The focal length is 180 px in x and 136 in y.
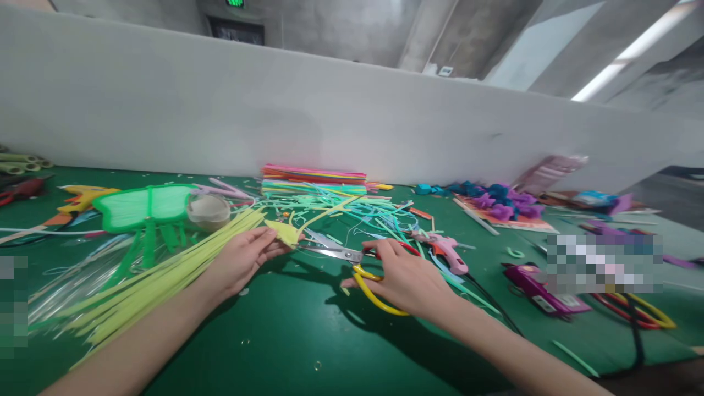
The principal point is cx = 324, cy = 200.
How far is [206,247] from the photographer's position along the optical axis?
1.033 feet

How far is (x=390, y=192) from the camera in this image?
62.4cm

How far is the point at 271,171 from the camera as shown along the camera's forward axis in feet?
1.616

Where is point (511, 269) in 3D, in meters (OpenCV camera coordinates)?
(0.377, 0.186, 0.354)

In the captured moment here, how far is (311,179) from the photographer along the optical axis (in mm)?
509

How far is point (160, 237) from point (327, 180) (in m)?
0.407

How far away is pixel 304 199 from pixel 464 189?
0.605 metres

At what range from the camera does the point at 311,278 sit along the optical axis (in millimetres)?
299

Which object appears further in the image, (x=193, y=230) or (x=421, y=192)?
(x=421, y=192)

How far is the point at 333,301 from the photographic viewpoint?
0.897 ft

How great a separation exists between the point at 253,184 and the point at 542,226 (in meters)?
0.907

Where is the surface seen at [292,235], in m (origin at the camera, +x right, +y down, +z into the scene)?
(-0.050, 0.074, 0.278)

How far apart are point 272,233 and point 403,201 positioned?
1.491 feet

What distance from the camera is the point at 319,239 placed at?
380mm

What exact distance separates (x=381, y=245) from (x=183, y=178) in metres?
0.603

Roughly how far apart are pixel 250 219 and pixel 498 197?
79.1 cm

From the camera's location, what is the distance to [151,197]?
408mm

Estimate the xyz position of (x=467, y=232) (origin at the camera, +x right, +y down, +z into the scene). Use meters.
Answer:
(0.385, 0.114, 0.471)

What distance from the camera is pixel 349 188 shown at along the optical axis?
1.737ft
